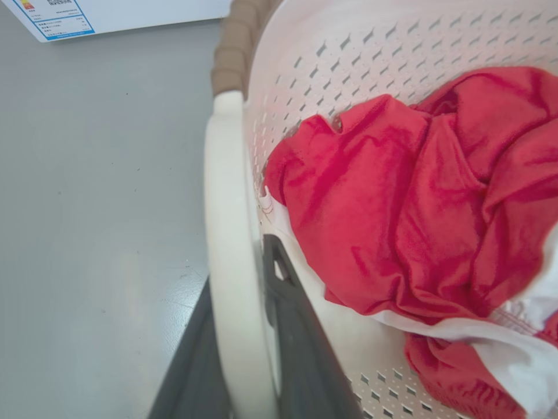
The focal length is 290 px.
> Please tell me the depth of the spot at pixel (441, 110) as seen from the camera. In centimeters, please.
around 20.9 cm
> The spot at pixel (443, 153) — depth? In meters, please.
around 0.201 m
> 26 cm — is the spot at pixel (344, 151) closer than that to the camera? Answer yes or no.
yes
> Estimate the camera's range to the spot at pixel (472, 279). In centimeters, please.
around 18.7 cm
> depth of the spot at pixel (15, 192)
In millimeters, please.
around 320 mm
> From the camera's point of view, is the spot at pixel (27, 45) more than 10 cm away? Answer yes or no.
yes
